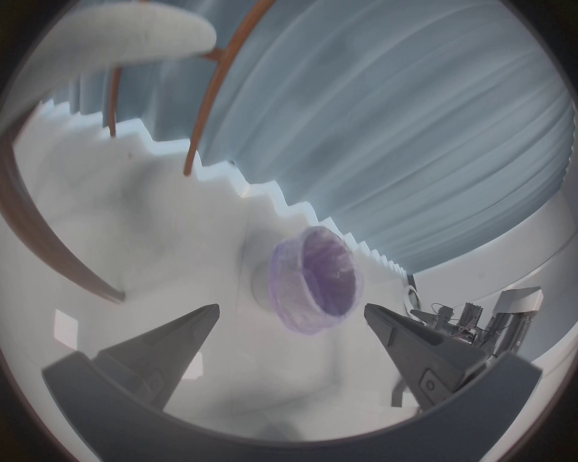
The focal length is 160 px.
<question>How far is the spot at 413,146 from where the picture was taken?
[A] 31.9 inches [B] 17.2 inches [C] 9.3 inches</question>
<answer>B</answer>
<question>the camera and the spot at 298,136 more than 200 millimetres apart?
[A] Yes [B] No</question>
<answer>A</answer>
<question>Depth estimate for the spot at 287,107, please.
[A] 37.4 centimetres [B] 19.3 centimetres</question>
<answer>A</answer>
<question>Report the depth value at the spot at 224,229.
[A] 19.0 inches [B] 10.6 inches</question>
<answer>A</answer>
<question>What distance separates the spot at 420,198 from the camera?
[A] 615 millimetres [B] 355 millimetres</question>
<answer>A</answer>
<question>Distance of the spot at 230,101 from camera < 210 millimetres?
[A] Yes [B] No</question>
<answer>B</answer>
